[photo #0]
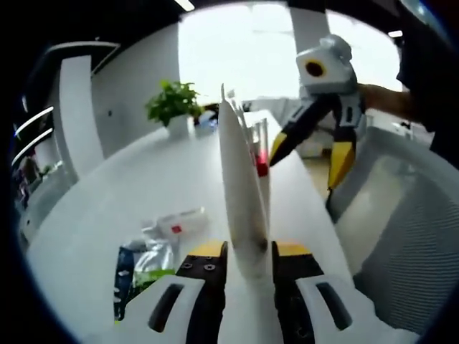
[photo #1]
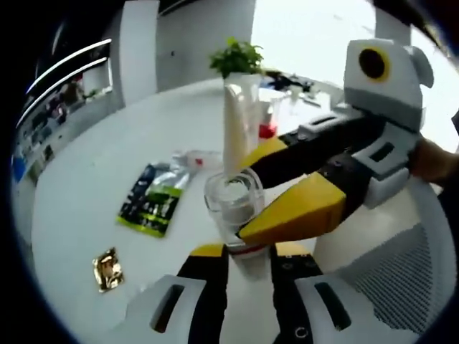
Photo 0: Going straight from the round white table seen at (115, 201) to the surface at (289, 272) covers 455 millimeters.
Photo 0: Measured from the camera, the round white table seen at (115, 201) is 309 millimeters away.
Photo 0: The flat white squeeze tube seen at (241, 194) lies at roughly 77 millimeters from the camera.
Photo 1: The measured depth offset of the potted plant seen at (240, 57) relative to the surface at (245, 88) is 593 millimeters.
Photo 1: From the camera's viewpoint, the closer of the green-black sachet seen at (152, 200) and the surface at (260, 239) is the surface at (260, 239).
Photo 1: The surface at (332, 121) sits 96 millimeters from the camera.
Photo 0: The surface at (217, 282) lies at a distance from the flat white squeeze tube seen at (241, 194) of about 47 millimeters.
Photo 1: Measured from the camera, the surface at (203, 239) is 193 millimeters away.
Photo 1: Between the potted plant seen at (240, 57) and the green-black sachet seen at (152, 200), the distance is 879 millimeters.
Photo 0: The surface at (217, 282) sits 61 millimeters from the camera.
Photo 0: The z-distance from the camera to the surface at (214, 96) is 1899 millimeters.
